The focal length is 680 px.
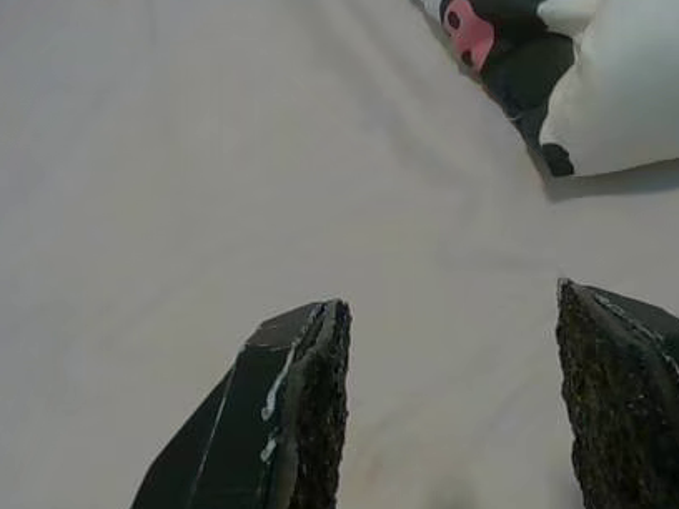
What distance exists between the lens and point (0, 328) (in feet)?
1.239

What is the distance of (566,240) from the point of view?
0.249 m

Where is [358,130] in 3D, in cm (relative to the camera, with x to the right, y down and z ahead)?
(1.0, -6.2, 34.3)

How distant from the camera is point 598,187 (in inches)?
9.97

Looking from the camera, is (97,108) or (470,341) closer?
(470,341)

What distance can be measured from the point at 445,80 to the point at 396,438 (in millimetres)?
180

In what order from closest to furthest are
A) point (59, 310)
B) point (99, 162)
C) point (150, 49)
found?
point (59, 310)
point (99, 162)
point (150, 49)

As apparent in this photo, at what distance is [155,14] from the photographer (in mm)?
548

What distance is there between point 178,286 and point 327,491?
260 millimetres

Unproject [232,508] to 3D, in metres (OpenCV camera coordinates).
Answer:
(-0.010, 0.023, 0.063)

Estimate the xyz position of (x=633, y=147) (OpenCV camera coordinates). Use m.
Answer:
(0.100, -0.037, 0.226)

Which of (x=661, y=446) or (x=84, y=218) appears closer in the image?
(x=661, y=446)

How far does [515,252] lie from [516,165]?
0.044 meters

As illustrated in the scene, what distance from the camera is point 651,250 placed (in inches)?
9.04

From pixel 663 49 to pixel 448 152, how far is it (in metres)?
0.113

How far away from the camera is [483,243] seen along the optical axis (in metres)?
0.267

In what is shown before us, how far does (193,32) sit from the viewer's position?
494mm

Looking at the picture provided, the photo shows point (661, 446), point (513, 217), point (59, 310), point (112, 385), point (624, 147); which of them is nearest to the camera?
point (661, 446)

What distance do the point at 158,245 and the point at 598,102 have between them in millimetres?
232

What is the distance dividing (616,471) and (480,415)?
152 millimetres

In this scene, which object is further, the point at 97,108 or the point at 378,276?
the point at 97,108

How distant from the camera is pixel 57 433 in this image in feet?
1.026

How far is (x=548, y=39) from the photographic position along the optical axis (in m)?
0.268
